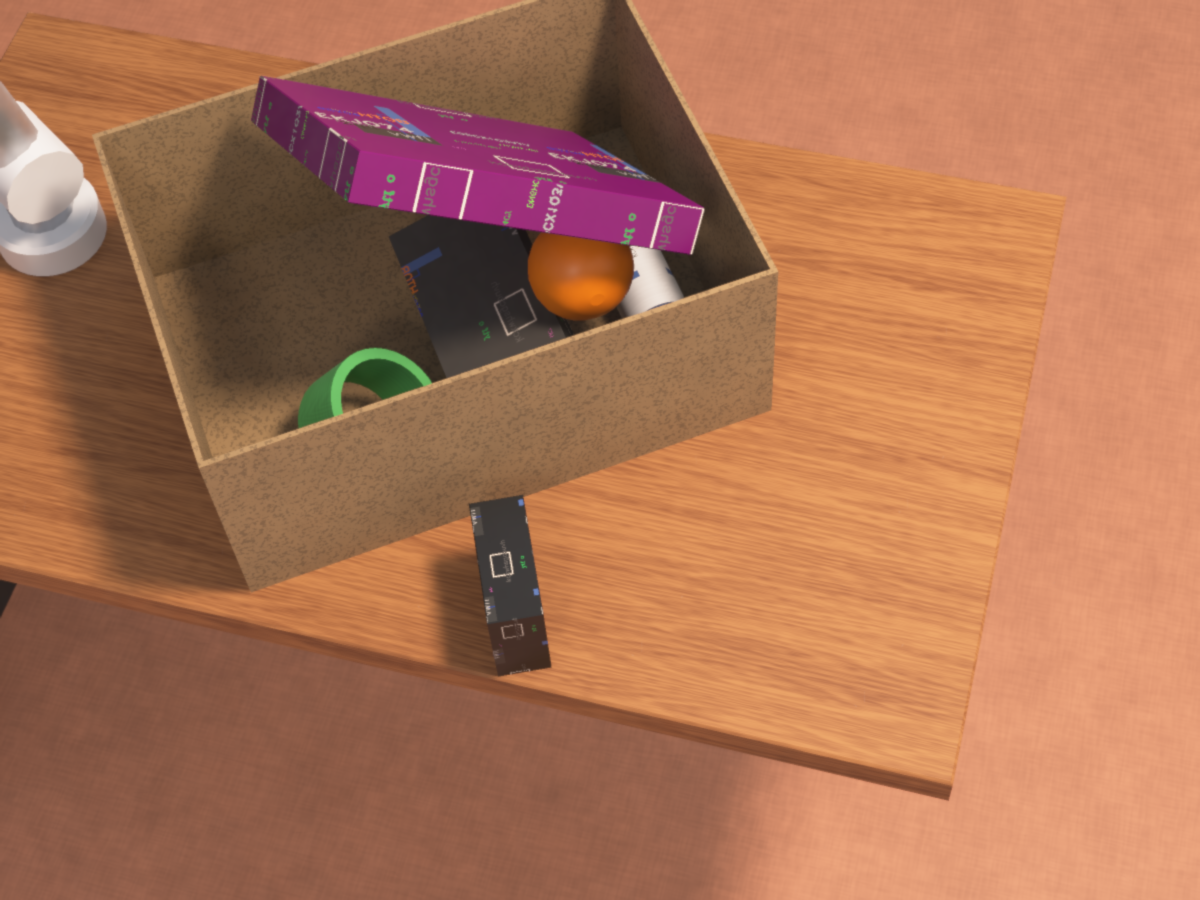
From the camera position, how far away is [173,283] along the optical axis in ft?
5.101

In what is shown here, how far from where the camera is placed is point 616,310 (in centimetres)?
152.2

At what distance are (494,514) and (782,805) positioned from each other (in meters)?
0.860

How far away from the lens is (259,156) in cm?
149.2

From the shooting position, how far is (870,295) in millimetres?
1522

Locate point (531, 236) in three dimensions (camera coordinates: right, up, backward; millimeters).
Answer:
(-54, 167, -1563)

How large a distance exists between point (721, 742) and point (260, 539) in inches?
13.50

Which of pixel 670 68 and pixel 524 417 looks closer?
pixel 524 417

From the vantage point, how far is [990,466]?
143.7 centimetres

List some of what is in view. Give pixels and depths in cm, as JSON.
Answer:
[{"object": "box", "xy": [471, 167], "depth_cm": 125.9}]

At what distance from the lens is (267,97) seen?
137.4cm

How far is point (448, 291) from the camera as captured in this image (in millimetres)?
1453

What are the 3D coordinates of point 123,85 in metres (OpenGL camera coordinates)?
(-0.399, 0.305, -1.671)

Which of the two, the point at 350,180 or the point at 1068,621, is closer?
the point at 350,180

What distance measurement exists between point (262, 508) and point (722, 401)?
339 millimetres

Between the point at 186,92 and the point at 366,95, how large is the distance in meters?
0.300

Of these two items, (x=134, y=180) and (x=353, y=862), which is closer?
(x=134, y=180)

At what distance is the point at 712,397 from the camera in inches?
56.13
